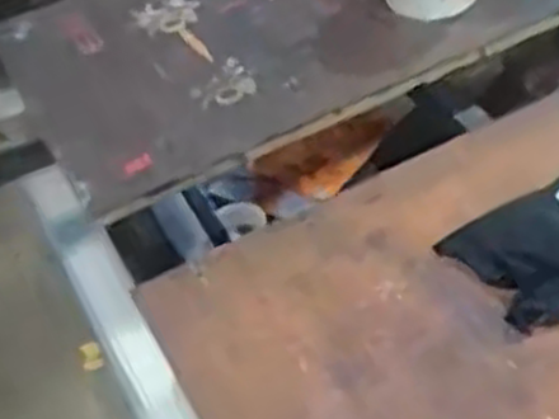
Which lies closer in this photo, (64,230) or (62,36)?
(62,36)

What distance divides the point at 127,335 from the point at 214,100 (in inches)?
43.19

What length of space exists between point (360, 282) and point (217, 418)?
0.167m

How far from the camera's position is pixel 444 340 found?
2.630ft

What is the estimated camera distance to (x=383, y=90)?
1.063 meters

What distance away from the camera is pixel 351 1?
3.891 feet

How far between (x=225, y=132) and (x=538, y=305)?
1.192 ft

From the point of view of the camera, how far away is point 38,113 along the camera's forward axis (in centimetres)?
110.2

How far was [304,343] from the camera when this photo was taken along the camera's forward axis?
825mm

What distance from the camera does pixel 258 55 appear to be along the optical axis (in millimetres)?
1170

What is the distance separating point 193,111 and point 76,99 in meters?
0.153

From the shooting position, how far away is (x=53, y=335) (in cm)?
218.3

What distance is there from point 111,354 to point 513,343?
1.399m

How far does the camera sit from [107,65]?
1185 millimetres

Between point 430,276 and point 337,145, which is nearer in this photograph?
point 430,276

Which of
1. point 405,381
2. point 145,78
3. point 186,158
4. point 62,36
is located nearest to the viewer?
point 405,381

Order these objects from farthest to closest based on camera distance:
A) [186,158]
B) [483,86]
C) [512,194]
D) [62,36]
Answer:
1. [483,86]
2. [62,36]
3. [186,158]
4. [512,194]

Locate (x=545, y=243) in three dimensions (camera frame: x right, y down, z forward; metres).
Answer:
(0.236, 0.030, 0.869)

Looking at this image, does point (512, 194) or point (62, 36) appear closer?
point (512, 194)

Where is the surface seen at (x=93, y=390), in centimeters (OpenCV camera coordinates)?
(-39.3, 38.3, 214.4)

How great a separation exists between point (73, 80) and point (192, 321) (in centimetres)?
43.4

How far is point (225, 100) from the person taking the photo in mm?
1076

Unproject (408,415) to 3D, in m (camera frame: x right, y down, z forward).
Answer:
(0.098, 0.157, 0.751)
